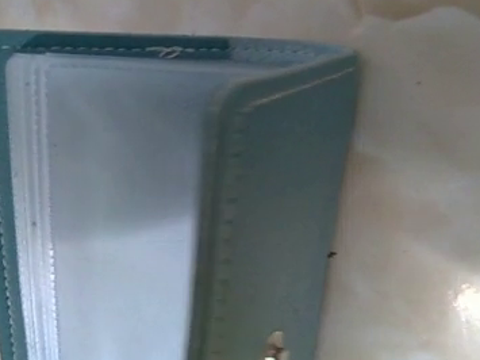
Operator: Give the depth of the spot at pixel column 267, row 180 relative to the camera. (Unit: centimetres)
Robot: 9.3 cm.
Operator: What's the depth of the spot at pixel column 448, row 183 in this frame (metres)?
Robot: 0.115 m.
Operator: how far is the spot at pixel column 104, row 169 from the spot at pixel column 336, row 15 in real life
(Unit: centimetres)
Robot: 6.2 cm.
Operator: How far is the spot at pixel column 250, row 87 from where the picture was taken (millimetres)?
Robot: 82 mm.
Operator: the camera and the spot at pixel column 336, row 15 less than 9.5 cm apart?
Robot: No.
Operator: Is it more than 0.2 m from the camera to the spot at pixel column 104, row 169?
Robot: No.
